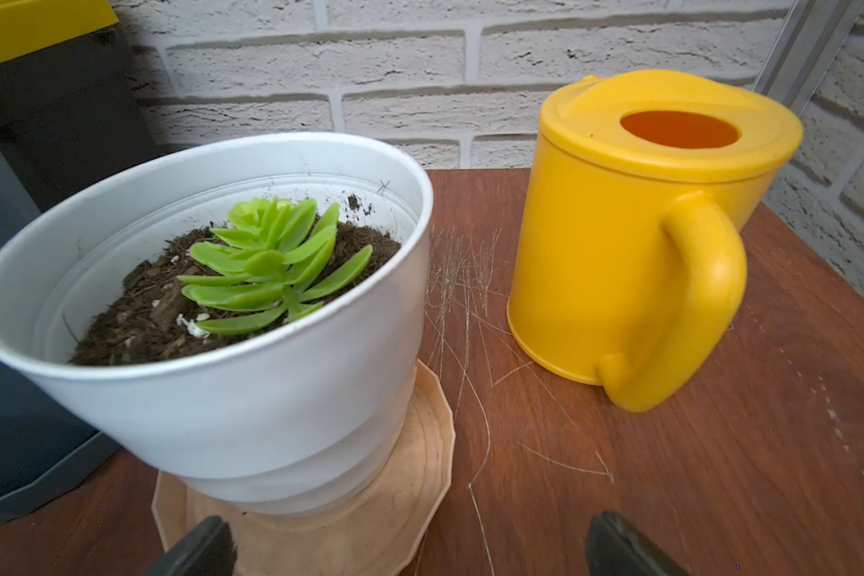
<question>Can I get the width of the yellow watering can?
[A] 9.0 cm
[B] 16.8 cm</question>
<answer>A</answer>
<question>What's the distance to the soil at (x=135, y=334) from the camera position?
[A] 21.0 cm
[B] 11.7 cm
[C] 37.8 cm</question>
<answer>B</answer>
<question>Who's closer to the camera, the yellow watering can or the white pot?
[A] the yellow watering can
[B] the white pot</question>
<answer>B</answer>
